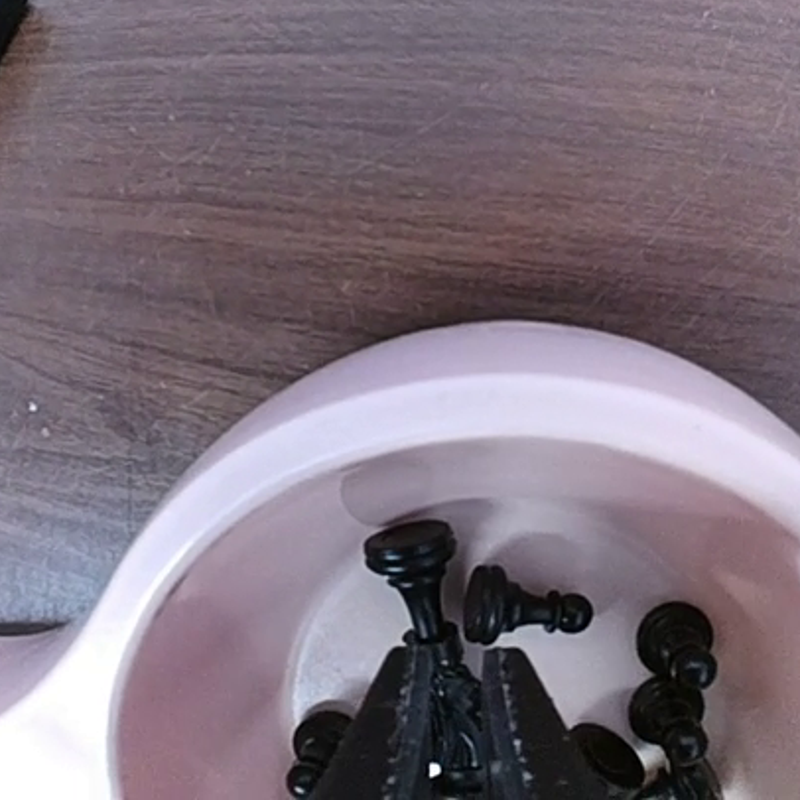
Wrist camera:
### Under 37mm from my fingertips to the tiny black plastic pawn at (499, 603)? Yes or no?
Yes

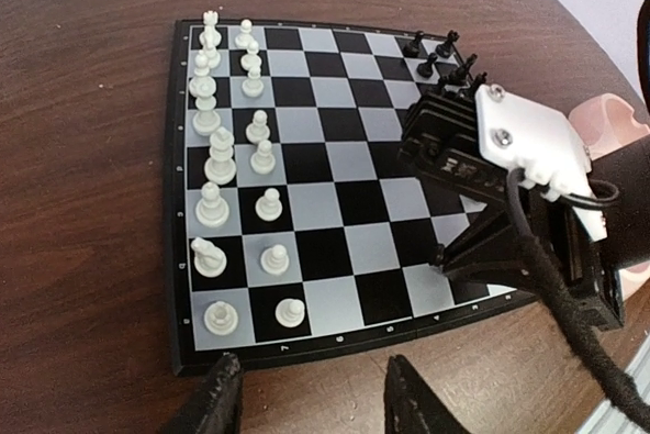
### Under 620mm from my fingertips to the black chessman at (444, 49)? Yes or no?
Yes

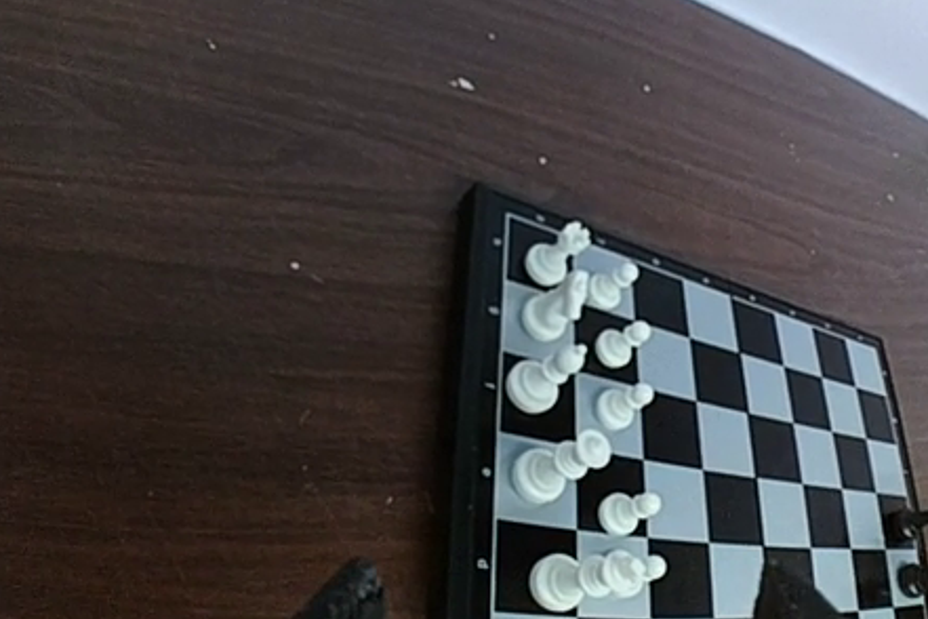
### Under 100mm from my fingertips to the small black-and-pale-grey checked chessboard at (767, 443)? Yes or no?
No

